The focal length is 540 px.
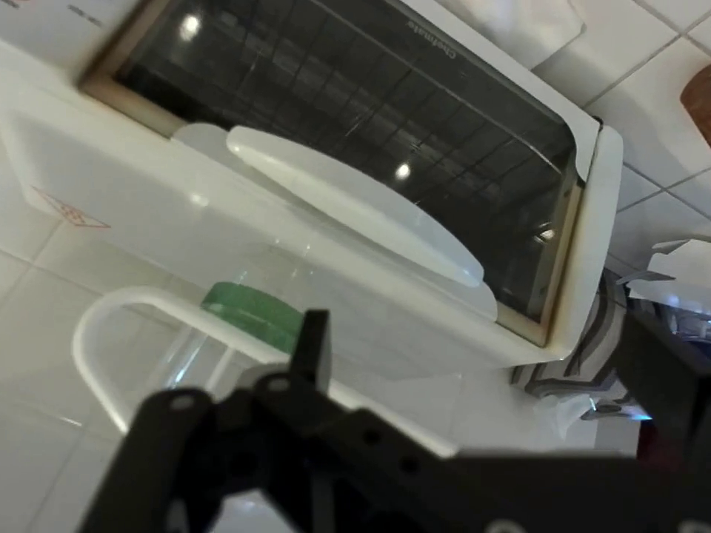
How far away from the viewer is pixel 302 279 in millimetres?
319

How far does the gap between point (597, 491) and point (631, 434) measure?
67.9cm

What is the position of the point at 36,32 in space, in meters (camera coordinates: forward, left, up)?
(0.241, 0.138, 0.101)

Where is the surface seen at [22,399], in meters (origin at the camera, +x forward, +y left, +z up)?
(0.472, 0.282, -0.113)

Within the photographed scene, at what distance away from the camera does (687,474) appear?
0.079 m

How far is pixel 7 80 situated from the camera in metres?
0.257

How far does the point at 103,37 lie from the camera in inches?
9.92

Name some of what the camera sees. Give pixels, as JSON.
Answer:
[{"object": "oven", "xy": [374, 149]}]

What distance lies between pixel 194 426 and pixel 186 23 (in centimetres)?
25.4

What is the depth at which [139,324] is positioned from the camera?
51.8 cm

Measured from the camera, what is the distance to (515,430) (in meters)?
0.620

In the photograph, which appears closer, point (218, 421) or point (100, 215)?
point (218, 421)

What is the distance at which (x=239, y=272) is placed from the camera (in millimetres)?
314

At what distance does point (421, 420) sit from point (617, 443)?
10.72 inches

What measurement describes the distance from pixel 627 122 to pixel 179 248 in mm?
338

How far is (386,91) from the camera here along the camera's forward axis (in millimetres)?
371

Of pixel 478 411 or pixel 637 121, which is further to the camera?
pixel 478 411

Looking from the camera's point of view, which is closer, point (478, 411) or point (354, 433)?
point (354, 433)
